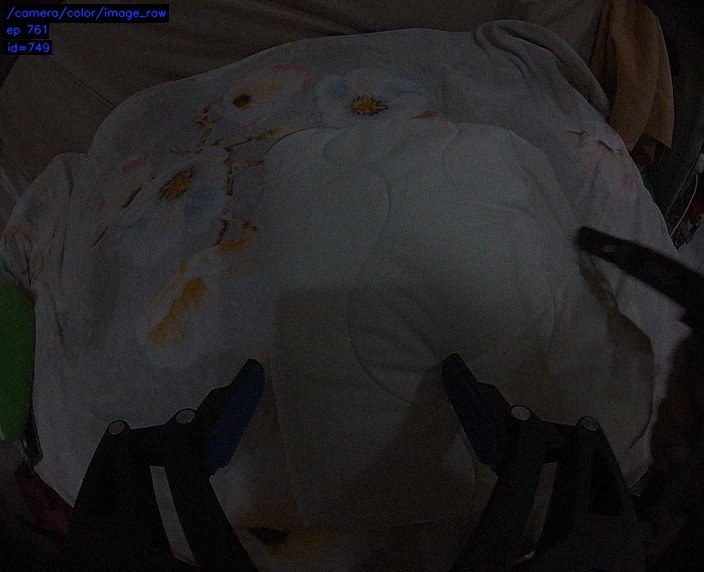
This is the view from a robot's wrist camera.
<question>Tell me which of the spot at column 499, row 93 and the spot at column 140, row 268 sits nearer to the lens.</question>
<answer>spot at column 140, row 268</answer>
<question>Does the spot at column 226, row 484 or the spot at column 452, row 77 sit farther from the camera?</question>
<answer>spot at column 452, row 77</answer>
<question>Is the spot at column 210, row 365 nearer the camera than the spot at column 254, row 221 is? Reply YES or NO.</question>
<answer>YES.</answer>
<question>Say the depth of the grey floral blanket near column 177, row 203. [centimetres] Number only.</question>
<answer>31.6</answer>
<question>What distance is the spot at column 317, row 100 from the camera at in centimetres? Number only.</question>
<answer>35.0</answer>
